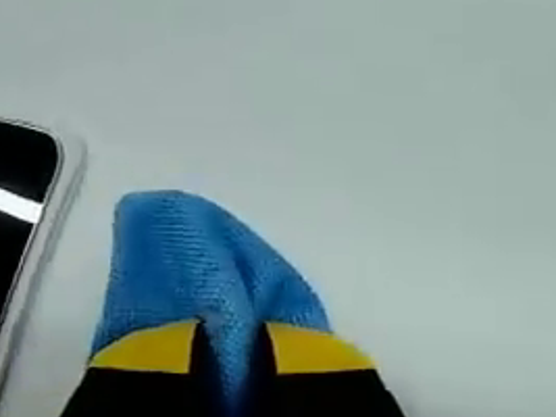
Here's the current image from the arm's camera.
Please verify whether the lens is less than 200mm from the cloth at pixel [205, 295].
Yes
Please verify whether the lens is less than 100mm from the point at [492, 151].
No
Please verify whether the lens is less than 57mm from the point at [69, 199].
No
Please verify whether the lens is less than 270mm from the point at [182, 292].
Yes
Please verify whether the lens is less than 300mm from the point at [269, 236].
Yes
Please verify whether the lens is less than 400mm from the point at [76, 30].
Yes
